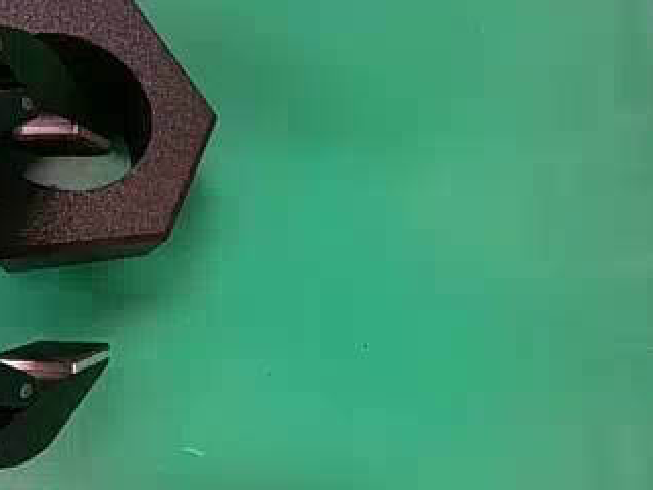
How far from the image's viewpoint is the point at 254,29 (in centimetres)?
23.5

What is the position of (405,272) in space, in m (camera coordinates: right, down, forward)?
(0.046, 0.016, 0.263)

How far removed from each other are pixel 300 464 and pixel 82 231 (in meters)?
0.149

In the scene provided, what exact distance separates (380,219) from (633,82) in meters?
0.350

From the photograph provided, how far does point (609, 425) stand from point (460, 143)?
247 mm

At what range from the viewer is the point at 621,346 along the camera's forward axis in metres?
0.371

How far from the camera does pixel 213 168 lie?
0.213 metres

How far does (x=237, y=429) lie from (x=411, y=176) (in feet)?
0.574

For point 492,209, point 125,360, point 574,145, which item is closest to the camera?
point 125,360

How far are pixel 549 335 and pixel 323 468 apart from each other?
19.9 cm

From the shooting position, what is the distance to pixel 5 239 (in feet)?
0.429

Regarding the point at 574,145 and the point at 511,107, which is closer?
the point at 511,107

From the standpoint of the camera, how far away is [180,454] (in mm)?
188

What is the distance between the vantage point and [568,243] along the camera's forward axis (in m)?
0.351

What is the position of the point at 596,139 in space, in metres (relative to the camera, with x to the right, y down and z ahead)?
(0.231, -0.090, 0.392)

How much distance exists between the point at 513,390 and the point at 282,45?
259 millimetres

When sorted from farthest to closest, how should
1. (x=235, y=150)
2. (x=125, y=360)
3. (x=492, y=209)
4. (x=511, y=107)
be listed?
(x=511, y=107) → (x=492, y=209) → (x=235, y=150) → (x=125, y=360)

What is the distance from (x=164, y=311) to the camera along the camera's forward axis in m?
0.193

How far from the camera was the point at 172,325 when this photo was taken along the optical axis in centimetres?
19.3

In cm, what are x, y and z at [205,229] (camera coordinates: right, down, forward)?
(-5.8, -0.7, 20.7)

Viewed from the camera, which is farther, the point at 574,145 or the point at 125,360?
the point at 574,145

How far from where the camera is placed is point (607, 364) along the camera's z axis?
1.172 feet

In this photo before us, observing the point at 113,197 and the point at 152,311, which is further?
the point at 152,311
